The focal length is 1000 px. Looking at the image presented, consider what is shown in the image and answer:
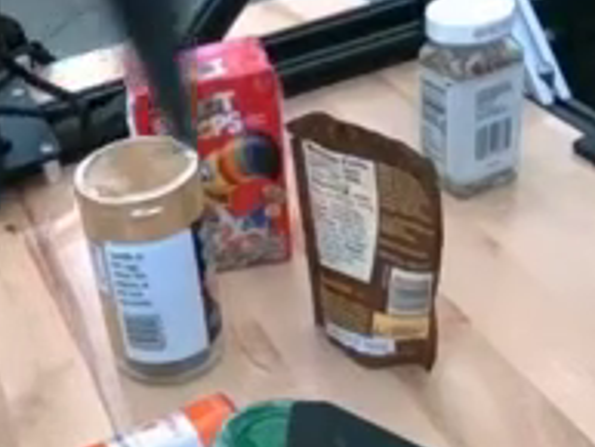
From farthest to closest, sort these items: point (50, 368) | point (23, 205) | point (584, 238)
point (23, 205) → point (584, 238) → point (50, 368)

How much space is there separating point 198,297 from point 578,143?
0.285m

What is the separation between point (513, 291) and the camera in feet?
1.792

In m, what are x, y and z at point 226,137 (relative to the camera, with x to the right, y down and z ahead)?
(-0.039, -0.045, 0.537)

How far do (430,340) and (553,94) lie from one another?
27.5 cm

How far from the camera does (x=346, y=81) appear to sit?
30.11 inches

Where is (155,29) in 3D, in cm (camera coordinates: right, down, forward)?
(-3.6, -4.9, 25.4)

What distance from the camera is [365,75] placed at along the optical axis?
772mm

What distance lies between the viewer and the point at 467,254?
22.72 inches

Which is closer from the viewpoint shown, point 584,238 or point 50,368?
point 50,368

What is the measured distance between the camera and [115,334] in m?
0.493

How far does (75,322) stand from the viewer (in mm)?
549

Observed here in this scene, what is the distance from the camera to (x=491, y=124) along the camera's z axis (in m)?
0.602

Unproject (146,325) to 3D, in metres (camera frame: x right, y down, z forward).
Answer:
(-0.072, 0.048, 0.476)

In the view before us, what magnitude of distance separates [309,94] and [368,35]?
0.235 ft

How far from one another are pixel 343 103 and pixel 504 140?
156 mm

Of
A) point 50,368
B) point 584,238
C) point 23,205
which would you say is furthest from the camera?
point 23,205

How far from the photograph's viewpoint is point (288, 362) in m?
0.511

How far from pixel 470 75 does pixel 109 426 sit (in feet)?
0.893

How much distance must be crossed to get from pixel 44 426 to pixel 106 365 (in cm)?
5.1

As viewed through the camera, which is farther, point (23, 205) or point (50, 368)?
point (23, 205)

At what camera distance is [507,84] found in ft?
1.949

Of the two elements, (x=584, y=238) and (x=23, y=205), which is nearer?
(x=584, y=238)
